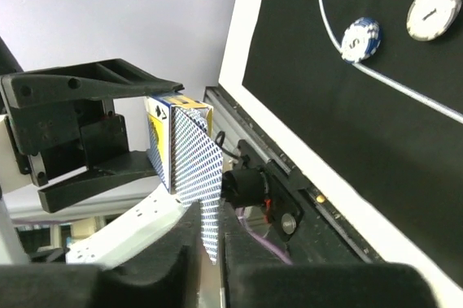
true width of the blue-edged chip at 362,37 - 3.8 cm
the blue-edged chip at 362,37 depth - 32.3 cm
